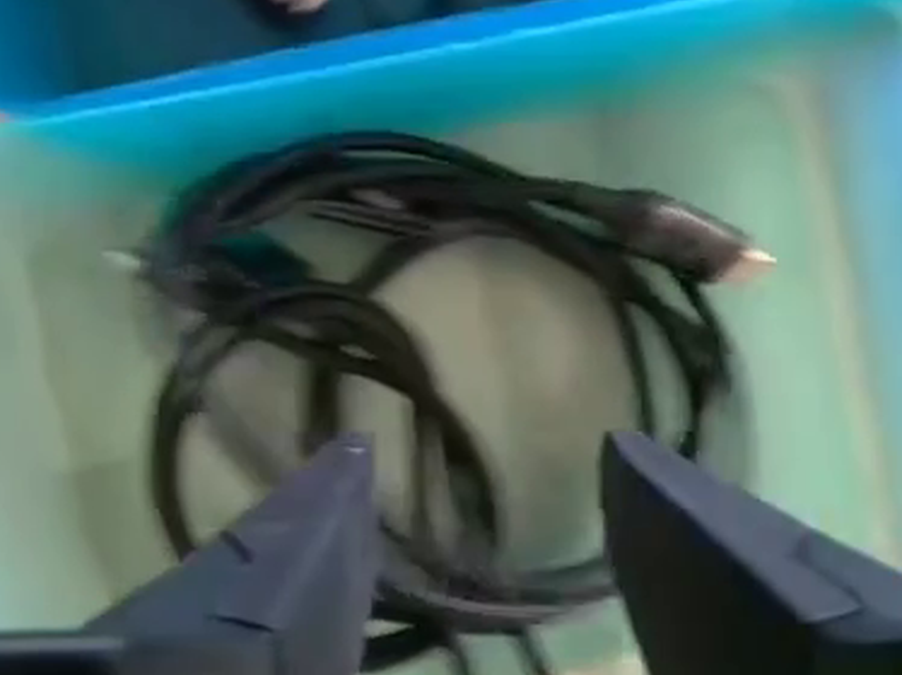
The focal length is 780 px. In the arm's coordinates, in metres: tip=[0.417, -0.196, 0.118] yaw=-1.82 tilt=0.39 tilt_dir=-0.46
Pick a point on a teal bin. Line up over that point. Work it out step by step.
Teal bin: at (799, 100)
Going straight down, the gripper lands at: (429, 403)
Offset right in the image ≈ 0.112 m
Offset up in the image ≈ 0.090 m
Image right, in the arm's axes = (cos(yaw), sin(yaw)) = (cos(-1.82), sin(-1.82)) = (-0.247, -0.969)
Image up, in the arm's axes = (-sin(yaw), cos(yaw)) = (0.969, -0.247)
Move = offset right * image right + offset up * image up = 0.112 * (-0.247, -0.969) + 0.090 * (0.969, -0.247) = (0.060, -0.131) m
Goal = tip + move = (0.417, -0.196) + (0.060, -0.131) = (0.477, -0.327) m
Length of the move = sqrt(0.060^2 + (-0.131)^2) = 0.144 m
Lined up before the move (within 0.02 m)? 0.144 >= 0.02, so no
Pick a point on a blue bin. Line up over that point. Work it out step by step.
Blue bin: at (75, 3)
Going straight down, the gripper lands at: (429, 403)
Offset right in the image ≈ -0.100 m
Offset up in the image ≈ 0.112 m
Image right, in the arm's axes = (cos(yaw), sin(yaw)) = (cos(-1.82), sin(-1.82)) = (-0.247, -0.969)
Image up, in the arm's axes = (-sin(yaw), cos(yaw)) = (0.969, -0.247)
Move = offset right * image right + offset up * image up = -0.100 * (-0.247, -0.969) + 0.112 * (0.969, -0.247) = (0.133, 0.069) m
Goal = tip + move = (0.417, -0.196) + (0.133, 0.069) = (0.550, -0.127) m
Length of the move = sqrt(0.133^2 + 0.069^2) = 0.150 m
Lined up before the move (within 0.02 m)? 0.150 >= 0.02, so no
